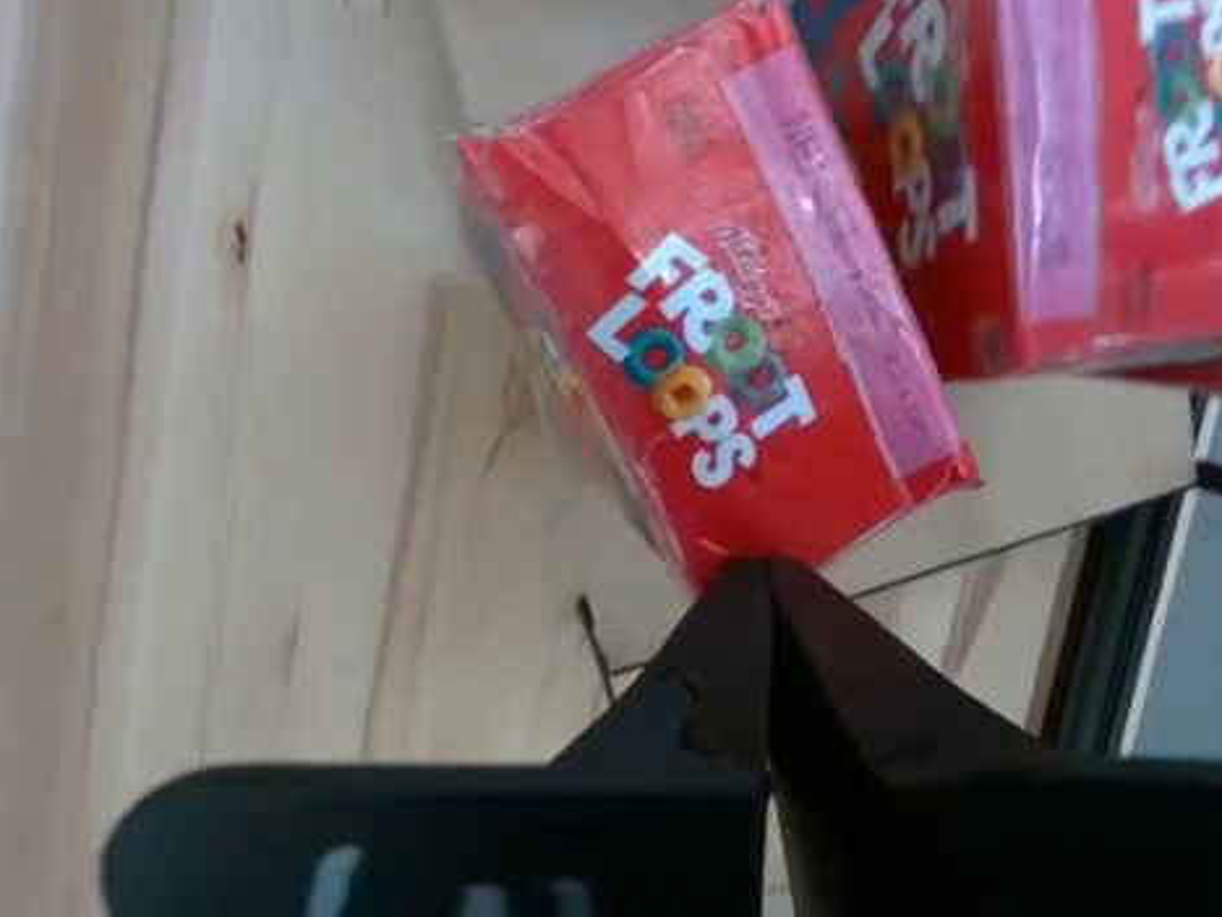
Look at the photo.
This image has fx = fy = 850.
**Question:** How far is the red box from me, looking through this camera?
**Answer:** ~9.9 cm

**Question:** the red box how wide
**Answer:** ~4.0 cm

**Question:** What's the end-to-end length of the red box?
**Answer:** ~6.3 cm

